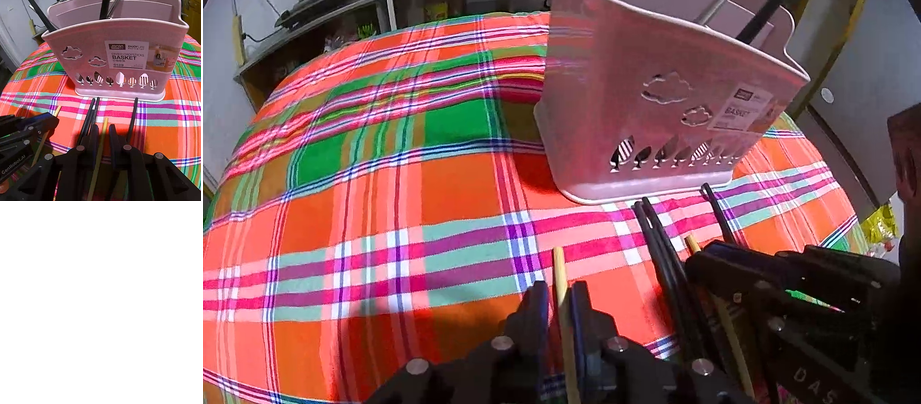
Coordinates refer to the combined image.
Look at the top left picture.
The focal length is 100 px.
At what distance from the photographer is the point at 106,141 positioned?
11.7cm

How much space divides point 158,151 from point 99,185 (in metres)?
0.078

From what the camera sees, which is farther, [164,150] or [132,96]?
[132,96]

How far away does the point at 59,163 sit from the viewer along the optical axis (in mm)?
62

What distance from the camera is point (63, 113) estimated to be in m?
0.152

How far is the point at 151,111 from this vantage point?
0.125 metres

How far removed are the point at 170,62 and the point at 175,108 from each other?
0.072m

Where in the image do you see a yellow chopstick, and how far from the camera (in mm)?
(104,128), 126 mm

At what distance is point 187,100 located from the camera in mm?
115

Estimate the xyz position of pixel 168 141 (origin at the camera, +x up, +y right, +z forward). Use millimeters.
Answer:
(-50, 82, 97)

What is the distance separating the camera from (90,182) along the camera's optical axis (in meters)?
0.092

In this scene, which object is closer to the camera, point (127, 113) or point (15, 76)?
point (127, 113)

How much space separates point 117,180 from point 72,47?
149 millimetres

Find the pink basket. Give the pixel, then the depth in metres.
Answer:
[120, 39], 0.073 metres

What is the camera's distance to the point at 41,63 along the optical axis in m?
0.259

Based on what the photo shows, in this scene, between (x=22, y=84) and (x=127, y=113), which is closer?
(x=127, y=113)

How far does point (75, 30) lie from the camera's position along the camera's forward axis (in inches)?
2.81

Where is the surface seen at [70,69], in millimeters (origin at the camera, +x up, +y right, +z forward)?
(40, -39, 124)
